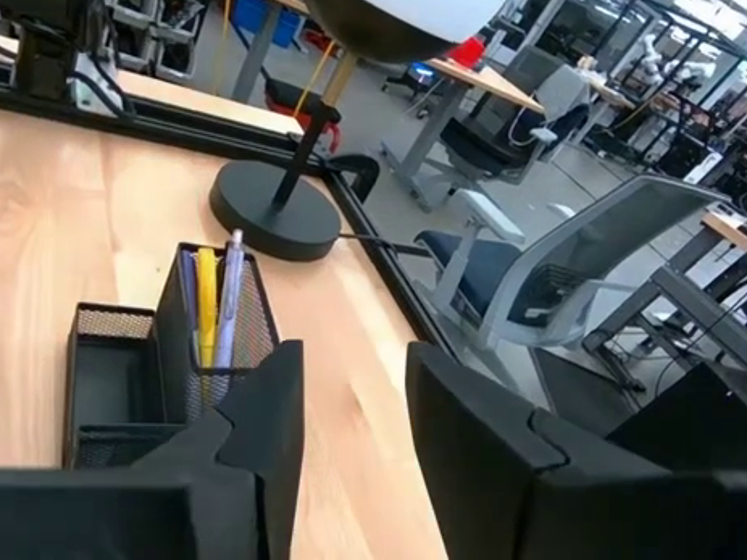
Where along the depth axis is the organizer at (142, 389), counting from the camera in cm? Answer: Approximately 35.0 cm.
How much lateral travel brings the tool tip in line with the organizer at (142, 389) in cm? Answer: Roughly 11.8 cm left.
